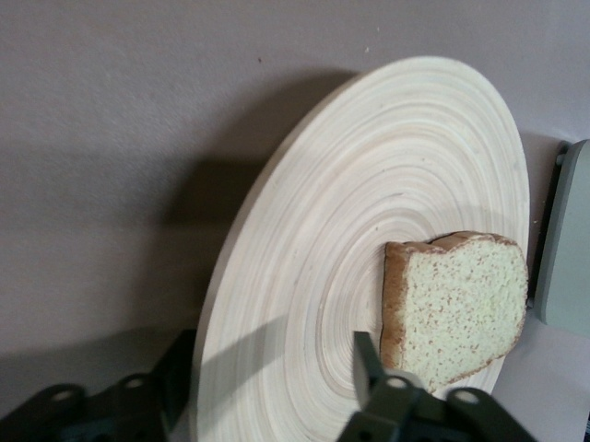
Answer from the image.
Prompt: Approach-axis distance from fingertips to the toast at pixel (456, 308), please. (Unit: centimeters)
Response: Around 8.8 centimeters

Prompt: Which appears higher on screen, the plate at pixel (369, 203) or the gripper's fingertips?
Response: The plate at pixel (369, 203)

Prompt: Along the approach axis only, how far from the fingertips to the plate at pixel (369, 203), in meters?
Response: Around 0.041 meters

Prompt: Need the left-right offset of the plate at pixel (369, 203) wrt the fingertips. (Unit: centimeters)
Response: Right by 5.0 centimeters

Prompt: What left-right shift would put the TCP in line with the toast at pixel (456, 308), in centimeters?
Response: Right by 12.3 centimeters

